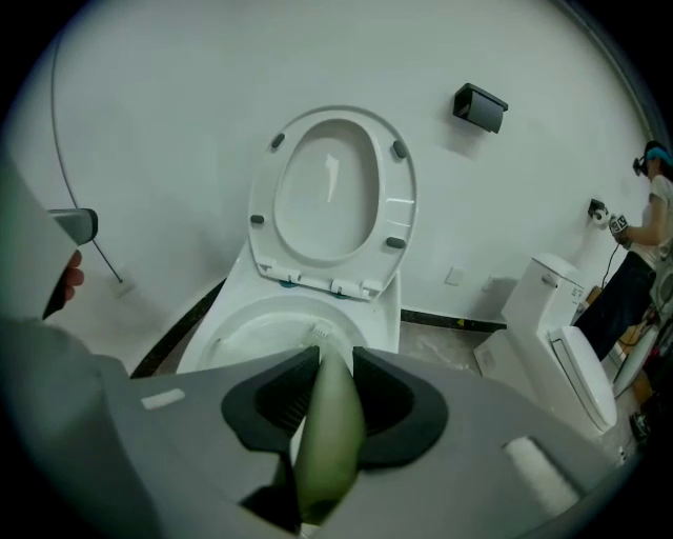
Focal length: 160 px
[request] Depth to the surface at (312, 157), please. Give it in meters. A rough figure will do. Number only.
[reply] 0.30
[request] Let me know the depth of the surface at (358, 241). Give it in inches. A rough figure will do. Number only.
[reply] 13
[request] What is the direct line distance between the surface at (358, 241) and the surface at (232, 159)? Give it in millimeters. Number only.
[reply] 745
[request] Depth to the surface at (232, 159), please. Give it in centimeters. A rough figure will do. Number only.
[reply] 58
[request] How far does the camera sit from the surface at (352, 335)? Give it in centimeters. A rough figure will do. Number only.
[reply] 33
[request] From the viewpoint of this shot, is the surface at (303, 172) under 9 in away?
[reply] No
